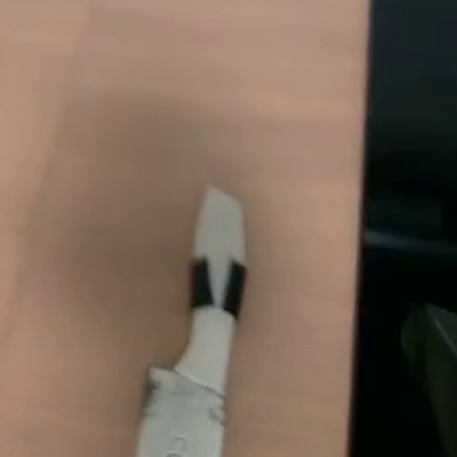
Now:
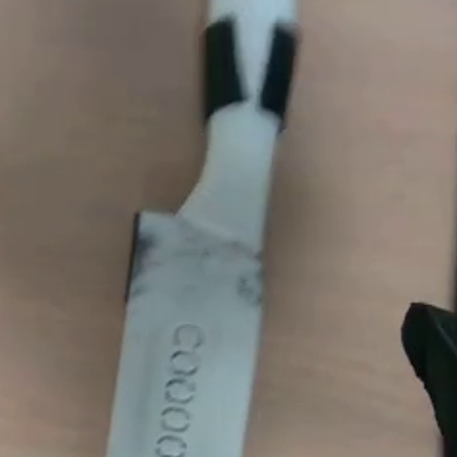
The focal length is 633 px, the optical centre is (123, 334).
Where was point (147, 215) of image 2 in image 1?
[154, 369]
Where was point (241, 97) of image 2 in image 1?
[212, 302]
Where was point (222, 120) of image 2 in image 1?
[200, 316]
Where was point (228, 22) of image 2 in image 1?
[204, 257]
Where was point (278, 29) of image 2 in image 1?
[234, 264]
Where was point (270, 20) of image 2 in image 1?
[229, 258]
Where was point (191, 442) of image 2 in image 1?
out of view
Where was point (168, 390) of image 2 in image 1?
out of view
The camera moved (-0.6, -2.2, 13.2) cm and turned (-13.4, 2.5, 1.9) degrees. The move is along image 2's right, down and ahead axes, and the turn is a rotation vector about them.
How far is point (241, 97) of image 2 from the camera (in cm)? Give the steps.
In image 1: (212, 302)
Lens distortion: small
With the camera's turn undone = (212, 302) rotated by (13.4, -2.5, -1.9) degrees = (183, 147)
Parallax in x = 183 - 241 = -58 px
Pixels from centre = 183 - 123 = 60 px
Depth = (focal length · move right - pixels from centre · move ahead) / parallax = (633 · (-0.6) - 60 · 13.2) / (-58) = (-379.8 - 792) / (-58) = -1171.8 / (-58) = 20.2 cm
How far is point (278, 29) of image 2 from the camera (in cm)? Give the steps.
In image 1: (234, 264)
Lens distortion: small
With the camera's turn undone = (234, 264) rotated by (13.4, -2.5, -1.9) degrees = (206, 105)
Parallax in y = 105 - 29 = 76 px
Pixels from centre = 105 - 334 = -229 px
Depth = (focal length · move down - pixels from centre · move ahead) / parallax = (633 · (-2.2) - (-229) · 13.2) / 76 = (-1392.6 - (-3022.8)) / 76 = 1630.2 / 76 = 21.4 cm
